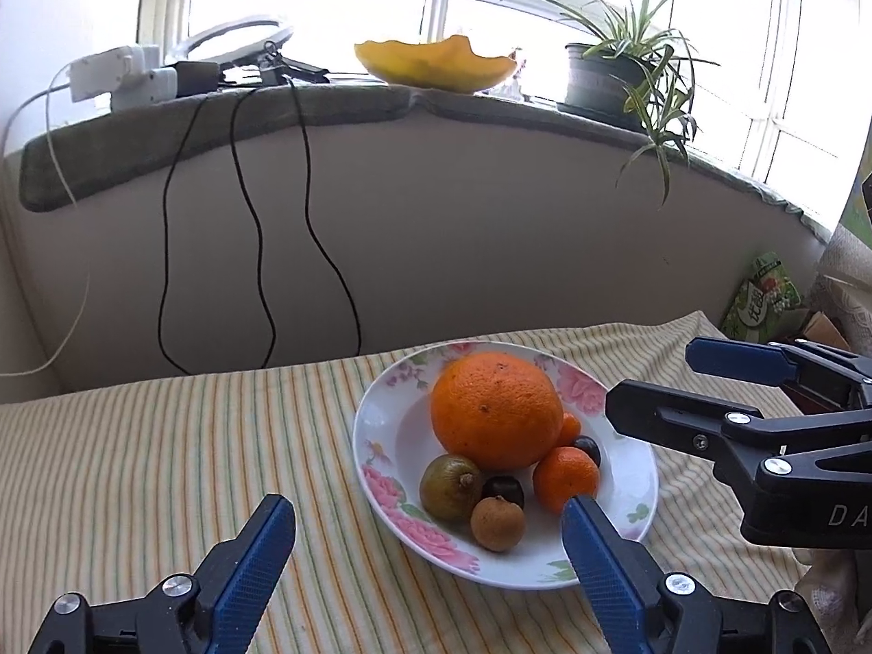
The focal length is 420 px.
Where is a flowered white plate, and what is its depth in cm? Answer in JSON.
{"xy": [396, 443], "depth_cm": 23.3}
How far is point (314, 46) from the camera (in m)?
0.800
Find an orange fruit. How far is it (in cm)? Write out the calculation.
Location: (495, 409)
Edge pixels: (437, 381), (556, 440)
Span in the image = sqrt((556 - 437)^2 + (440 - 381)^2) = 133 px
True span: about 7.0 cm
Distance = focal length * true span / span in the image = 420 * 7.0 / 133 = 22.1 cm
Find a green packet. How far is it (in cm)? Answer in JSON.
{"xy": [766, 295], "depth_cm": 60.5}
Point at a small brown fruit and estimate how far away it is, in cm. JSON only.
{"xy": [495, 517], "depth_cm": 18.5}
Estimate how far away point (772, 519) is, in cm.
6.6
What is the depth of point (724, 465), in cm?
9.0
